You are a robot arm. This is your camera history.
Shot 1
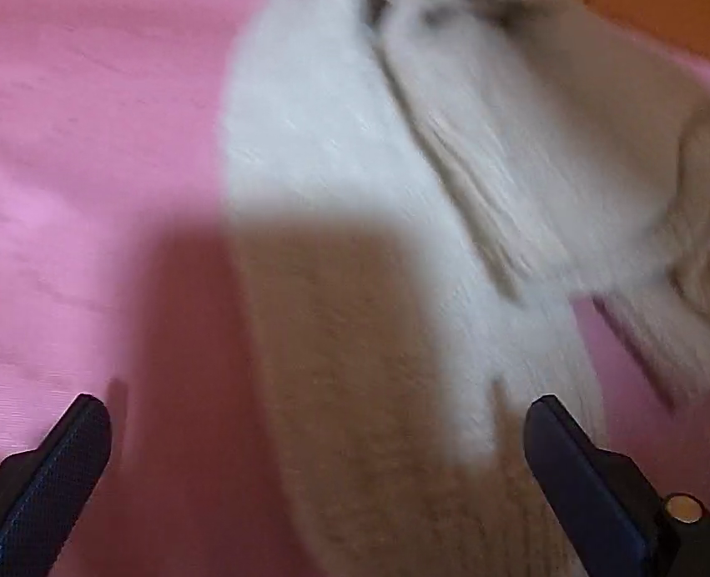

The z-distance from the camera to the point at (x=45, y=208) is 17 cm.
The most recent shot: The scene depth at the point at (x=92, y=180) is 19 cm.
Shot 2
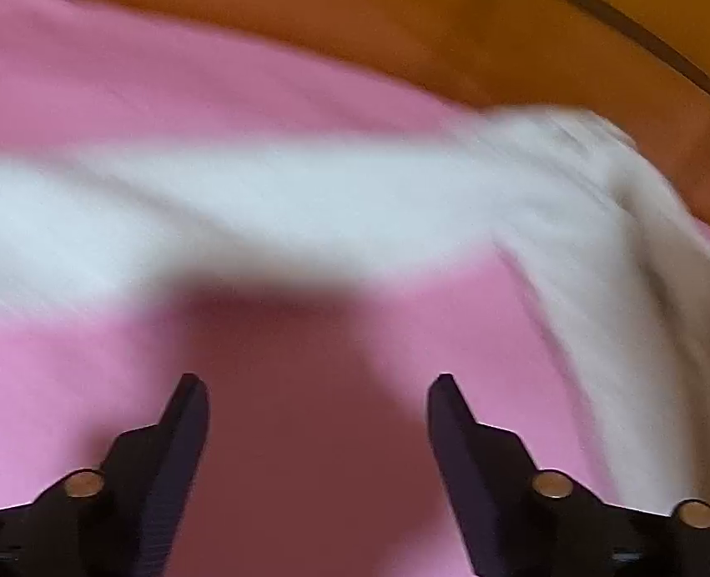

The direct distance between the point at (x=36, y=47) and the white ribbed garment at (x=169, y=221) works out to 24 cm.
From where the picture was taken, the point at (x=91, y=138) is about 29 cm away.
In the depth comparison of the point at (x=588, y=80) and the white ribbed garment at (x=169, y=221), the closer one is the white ribbed garment at (x=169, y=221).
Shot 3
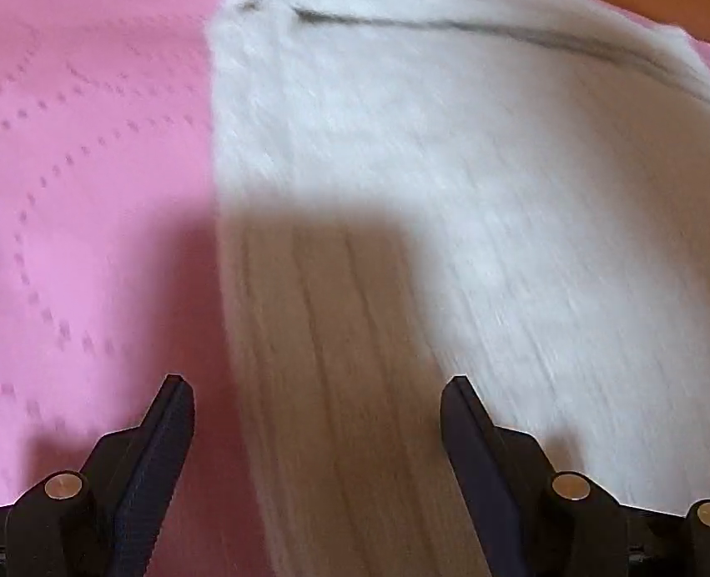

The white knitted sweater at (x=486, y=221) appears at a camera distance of 20 cm.
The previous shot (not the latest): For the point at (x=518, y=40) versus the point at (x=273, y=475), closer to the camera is the point at (x=273, y=475).
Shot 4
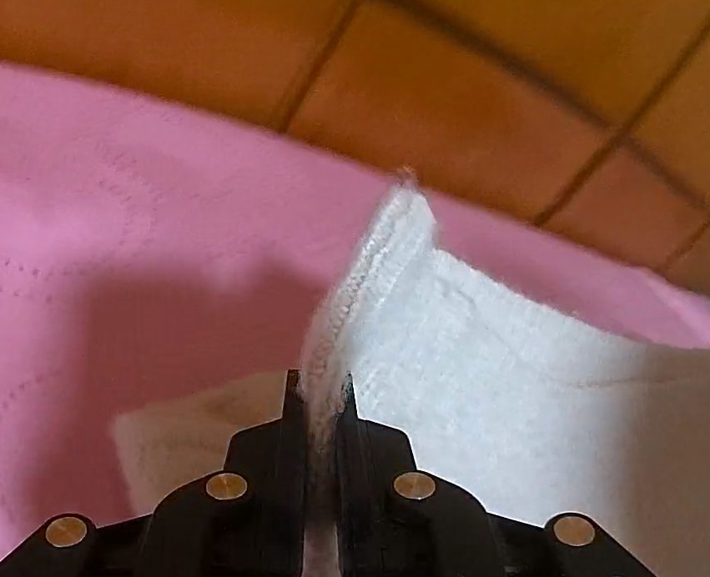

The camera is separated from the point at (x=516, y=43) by 46 cm.
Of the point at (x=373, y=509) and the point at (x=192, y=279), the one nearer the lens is the point at (x=373, y=509).
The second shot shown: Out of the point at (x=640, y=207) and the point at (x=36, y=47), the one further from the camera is the point at (x=640, y=207).
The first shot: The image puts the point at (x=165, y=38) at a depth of 26 cm.
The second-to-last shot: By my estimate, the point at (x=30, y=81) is 20 cm from the camera.
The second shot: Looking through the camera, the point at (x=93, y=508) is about 7 cm away.
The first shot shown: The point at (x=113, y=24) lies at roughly 26 cm from the camera.
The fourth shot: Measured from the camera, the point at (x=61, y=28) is 34 cm away.
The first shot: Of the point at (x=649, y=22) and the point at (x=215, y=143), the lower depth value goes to the point at (x=215, y=143).
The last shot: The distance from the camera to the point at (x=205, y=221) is 33 cm.
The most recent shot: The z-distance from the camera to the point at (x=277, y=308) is 31 cm.
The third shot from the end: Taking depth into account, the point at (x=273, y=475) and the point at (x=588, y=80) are 54 cm apart.
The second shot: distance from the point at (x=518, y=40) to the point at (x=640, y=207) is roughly 22 cm
